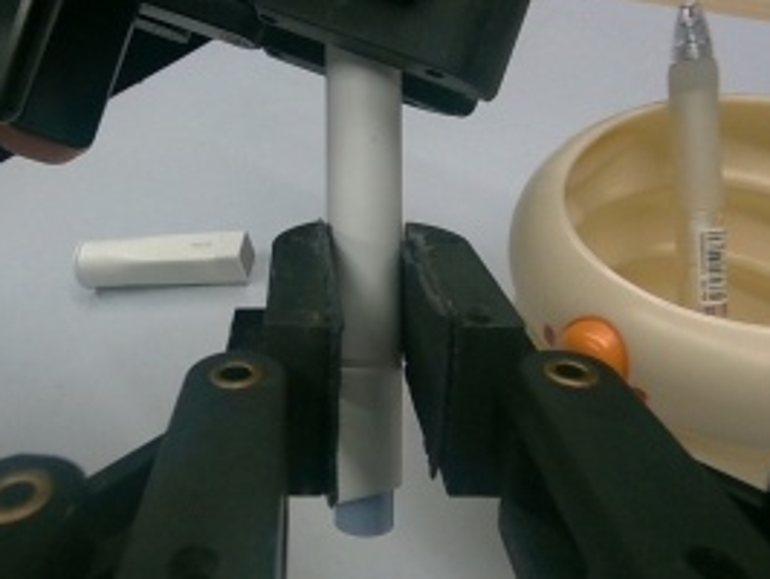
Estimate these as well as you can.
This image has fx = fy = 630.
1. the depth at the white marker cap (cm)? Just the number.
30.2
2. the depth at the frosted translucent pen (cm)? Just the number.
16.0
3. What is the Euclidean distance between the white marker cap @ [163, 259] and the frosted translucent pen @ [701, 154] (cm)? Just the number.
22.4
4. Let me know whether the white marker cap exceeds 1 cm in width. Answer yes or no.
yes
5. How long is the white marker cap in actual size (cm)? Just the number.
8.9
